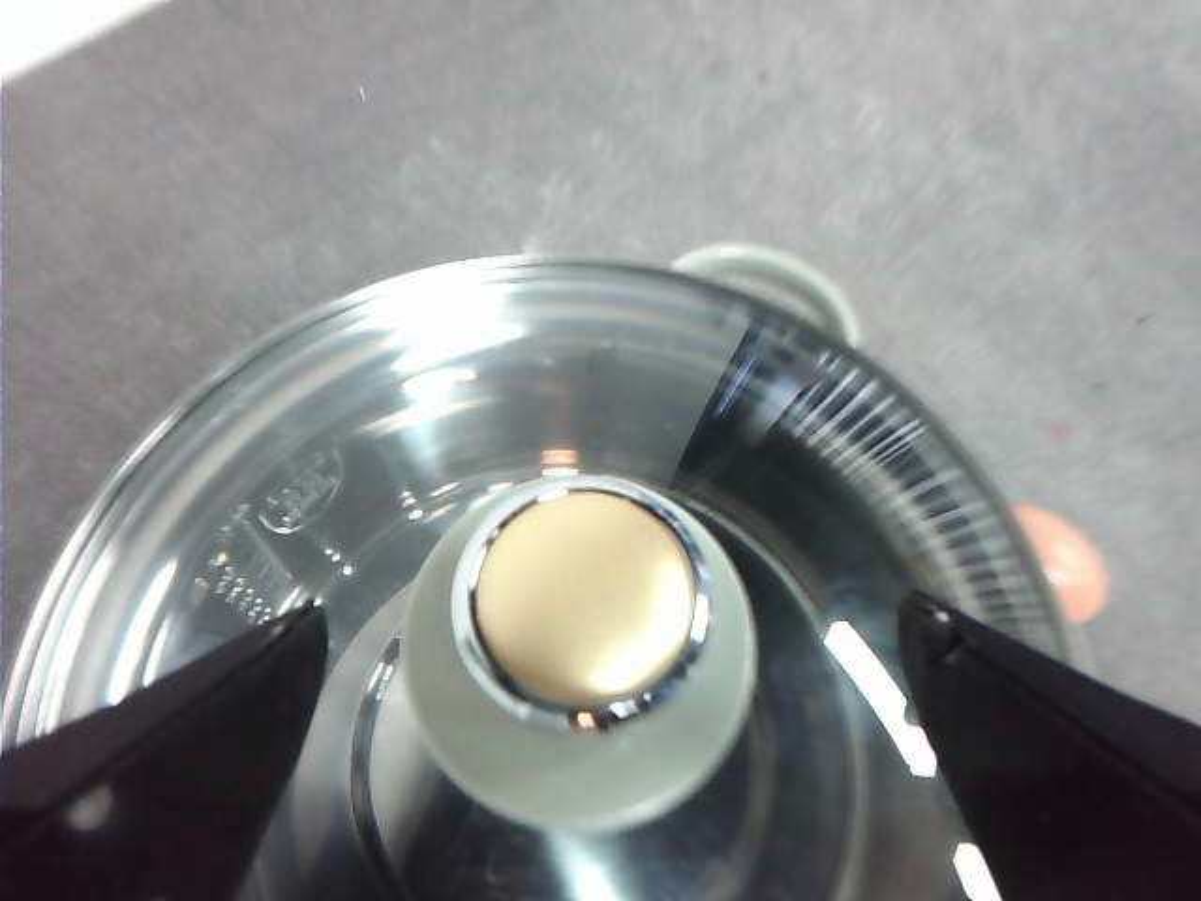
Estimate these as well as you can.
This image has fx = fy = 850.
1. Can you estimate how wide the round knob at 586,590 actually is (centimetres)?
3.9
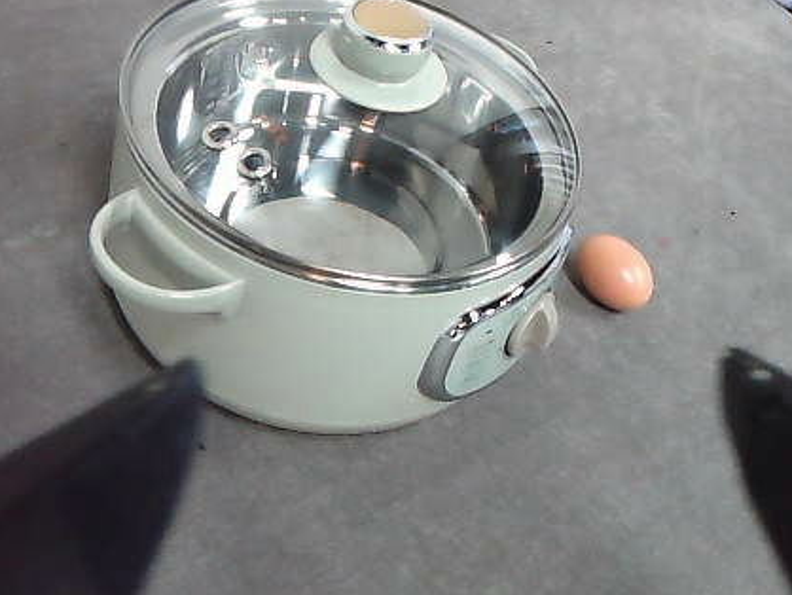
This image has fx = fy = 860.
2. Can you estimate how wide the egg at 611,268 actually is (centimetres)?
4.9
